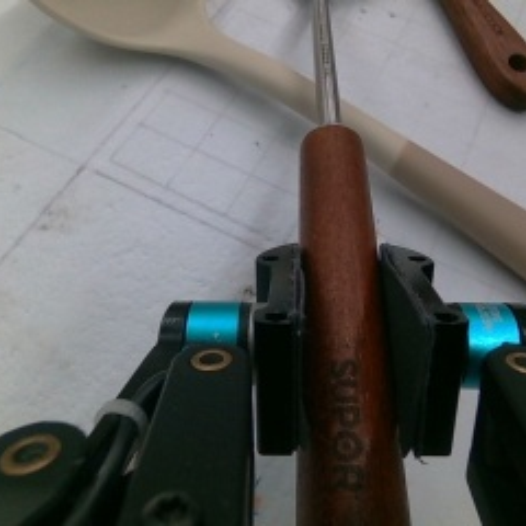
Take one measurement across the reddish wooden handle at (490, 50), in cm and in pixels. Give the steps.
True size ≈ 2.3 cm
Edges: (472, 65), (516, 32)
Size in pixels = √((516 - 472)² + (65 - 32)²) = 55 px
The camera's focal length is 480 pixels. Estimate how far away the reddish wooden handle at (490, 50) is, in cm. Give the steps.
Depth = focal length · true size / size in pixels = 480 · 2.3 / 55 = 20.1 cm
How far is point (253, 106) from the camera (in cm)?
19.2
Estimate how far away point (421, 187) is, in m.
0.167
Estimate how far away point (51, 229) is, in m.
0.159
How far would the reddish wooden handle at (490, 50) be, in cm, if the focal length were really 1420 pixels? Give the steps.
Depth = focal length · true size / size in pixels = 1420 · 2.3 / 55 = 59.4 cm
